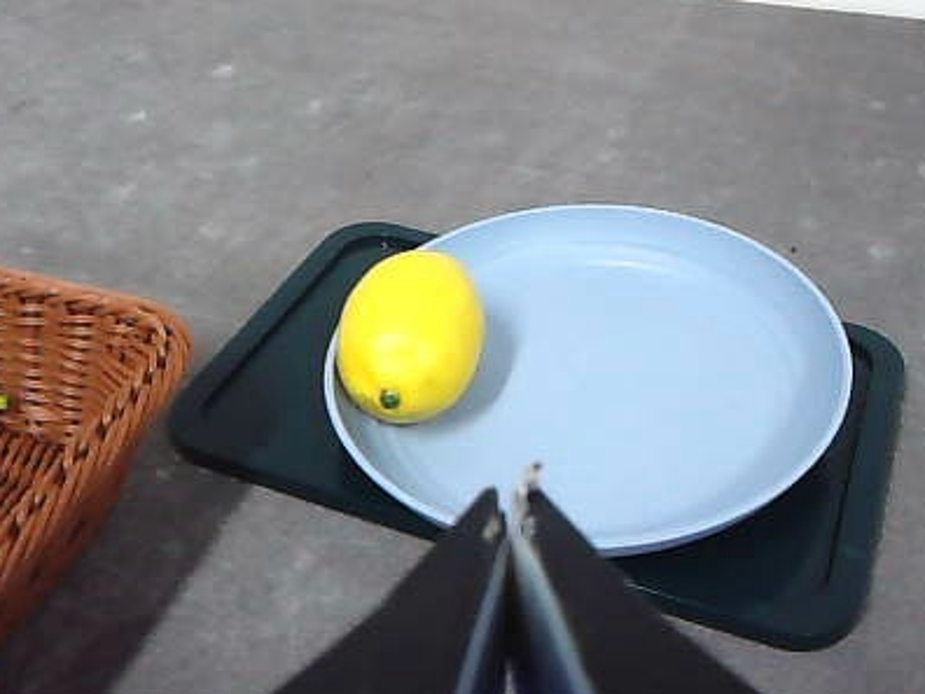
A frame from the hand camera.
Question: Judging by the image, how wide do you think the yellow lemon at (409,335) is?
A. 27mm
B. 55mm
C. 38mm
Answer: B

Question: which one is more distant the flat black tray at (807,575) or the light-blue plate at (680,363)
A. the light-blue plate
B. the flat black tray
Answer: A

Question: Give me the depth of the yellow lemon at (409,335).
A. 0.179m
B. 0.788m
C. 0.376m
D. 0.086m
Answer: C

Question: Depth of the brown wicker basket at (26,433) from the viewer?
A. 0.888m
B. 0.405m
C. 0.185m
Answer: B

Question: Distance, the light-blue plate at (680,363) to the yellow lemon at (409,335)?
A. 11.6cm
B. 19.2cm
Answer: A

